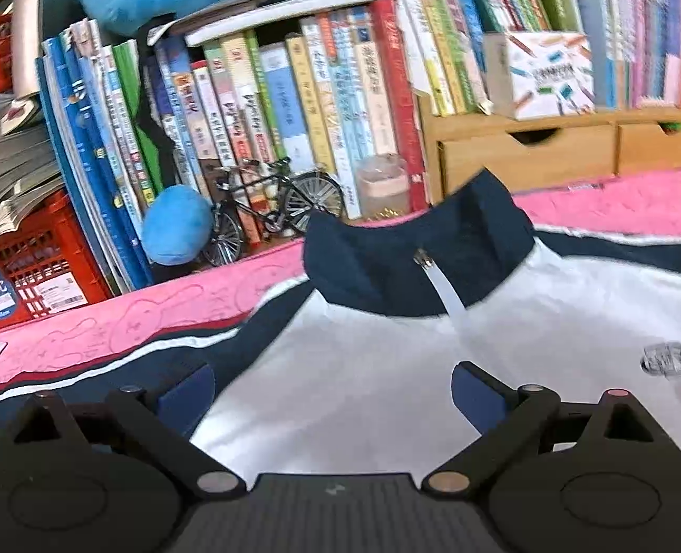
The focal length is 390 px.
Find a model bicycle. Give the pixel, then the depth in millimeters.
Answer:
(273,209), 401 millimeters

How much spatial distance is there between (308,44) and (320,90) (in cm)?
5.0

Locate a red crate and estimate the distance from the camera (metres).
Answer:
(15, 274), 0.339 metres

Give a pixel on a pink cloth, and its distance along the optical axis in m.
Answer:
(125, 315), 0.337 m

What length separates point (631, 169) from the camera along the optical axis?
0.38 m

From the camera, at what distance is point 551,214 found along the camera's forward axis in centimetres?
34.8

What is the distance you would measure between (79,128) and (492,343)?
0.39m

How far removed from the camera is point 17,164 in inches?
10.94

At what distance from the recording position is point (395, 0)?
0.958ft

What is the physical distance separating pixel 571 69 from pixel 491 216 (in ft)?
0.73

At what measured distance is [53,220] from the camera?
0.31 m

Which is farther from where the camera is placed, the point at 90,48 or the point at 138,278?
the point at 138,278

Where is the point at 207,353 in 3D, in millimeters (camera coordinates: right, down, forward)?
(-93, 54, 263)

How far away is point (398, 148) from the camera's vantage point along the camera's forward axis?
14.93 inches

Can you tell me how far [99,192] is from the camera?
33.1cm

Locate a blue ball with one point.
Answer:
(176,231)

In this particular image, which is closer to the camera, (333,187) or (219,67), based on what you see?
(219,67)

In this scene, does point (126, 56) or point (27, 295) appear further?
point (27, 295)

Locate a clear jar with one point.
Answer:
(383, 189)

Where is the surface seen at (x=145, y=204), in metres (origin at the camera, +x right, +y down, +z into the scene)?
(-0.192, -0.071, 0.352)

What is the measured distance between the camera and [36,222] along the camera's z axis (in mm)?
310

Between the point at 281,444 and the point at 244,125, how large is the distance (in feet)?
0.98
